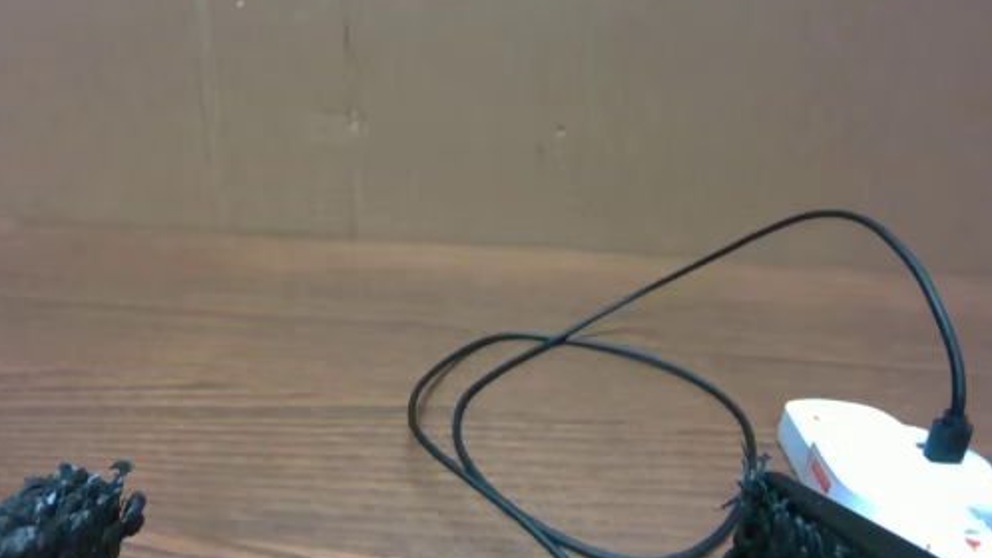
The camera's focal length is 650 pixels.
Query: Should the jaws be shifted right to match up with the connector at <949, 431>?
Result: yes
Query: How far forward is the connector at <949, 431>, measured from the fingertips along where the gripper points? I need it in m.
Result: 0.159 m
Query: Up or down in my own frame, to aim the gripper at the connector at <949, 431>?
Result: down
